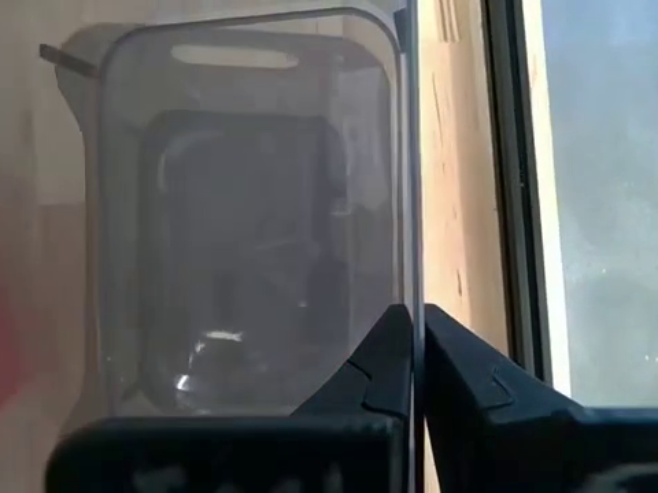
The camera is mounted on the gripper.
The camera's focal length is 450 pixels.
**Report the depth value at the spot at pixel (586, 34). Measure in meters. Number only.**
1.25

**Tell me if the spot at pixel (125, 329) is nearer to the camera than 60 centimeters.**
Yep

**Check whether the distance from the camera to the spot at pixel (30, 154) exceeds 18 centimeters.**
Yep

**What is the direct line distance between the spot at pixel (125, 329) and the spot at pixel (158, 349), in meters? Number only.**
0.02

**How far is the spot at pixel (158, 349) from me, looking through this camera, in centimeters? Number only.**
26

